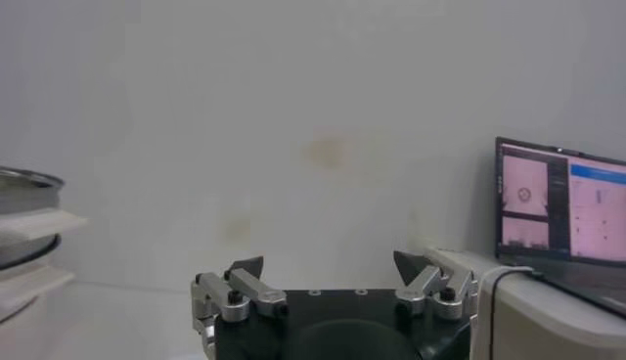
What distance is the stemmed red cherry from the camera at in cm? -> No stemmed red cherry in view
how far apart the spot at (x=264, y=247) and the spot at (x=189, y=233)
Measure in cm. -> About 15.0 centimetres
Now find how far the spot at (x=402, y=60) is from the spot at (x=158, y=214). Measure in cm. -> About 58.0 centimetres
